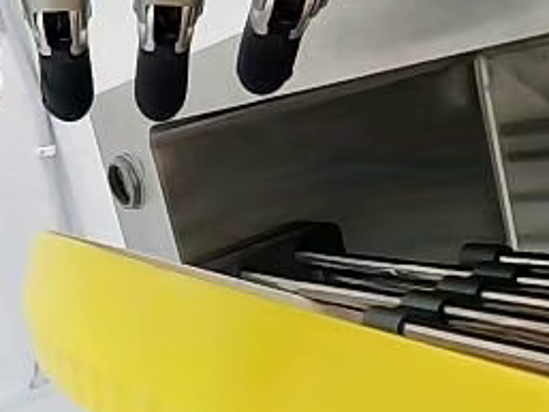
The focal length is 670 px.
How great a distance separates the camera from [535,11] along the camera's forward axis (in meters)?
0.19

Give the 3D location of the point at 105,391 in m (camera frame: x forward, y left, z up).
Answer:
(0.141, 0.036, -0.040)

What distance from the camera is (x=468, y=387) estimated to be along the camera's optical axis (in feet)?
0.41

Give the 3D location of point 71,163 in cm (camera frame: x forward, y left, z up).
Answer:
(45.6, 14.1, 2.9)

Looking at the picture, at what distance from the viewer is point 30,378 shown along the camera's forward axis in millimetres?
464

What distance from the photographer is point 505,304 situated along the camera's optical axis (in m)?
0.19

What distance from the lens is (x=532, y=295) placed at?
19.0 cm

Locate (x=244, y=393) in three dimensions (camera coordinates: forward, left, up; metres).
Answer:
(0.127, 0.006, -0.035)

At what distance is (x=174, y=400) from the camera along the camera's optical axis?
0.13 metres

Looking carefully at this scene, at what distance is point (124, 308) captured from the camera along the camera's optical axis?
13.8 cm

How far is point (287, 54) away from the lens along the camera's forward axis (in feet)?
0.60

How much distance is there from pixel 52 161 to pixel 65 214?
40 mm

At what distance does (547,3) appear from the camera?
0.18m

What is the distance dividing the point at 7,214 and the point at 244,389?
1.179 feet
